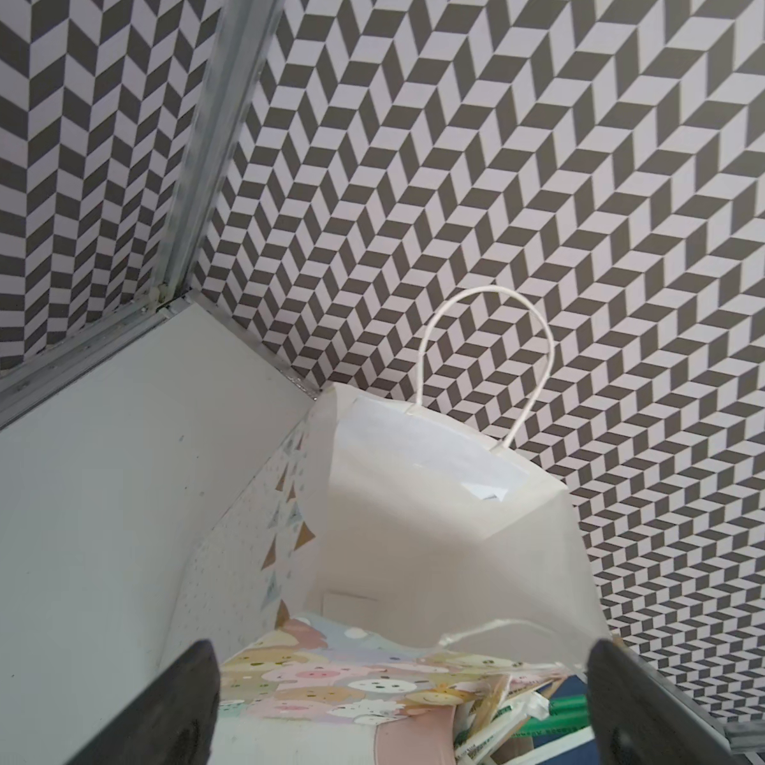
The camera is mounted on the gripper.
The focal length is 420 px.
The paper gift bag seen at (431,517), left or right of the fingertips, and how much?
Around 4.0 centimeters to the right.
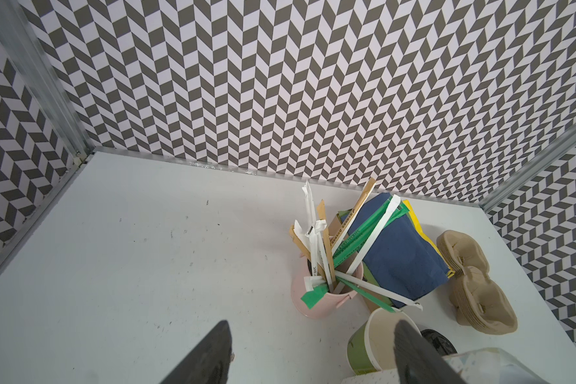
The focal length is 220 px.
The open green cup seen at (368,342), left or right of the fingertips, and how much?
Around 9.1 centimeters to the right.
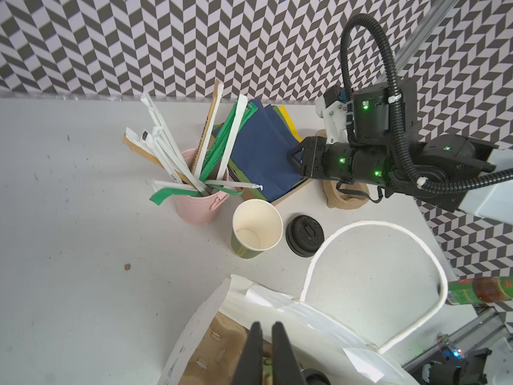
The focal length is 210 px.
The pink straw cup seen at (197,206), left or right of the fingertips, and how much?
Around 10.8 centimeters to the left.
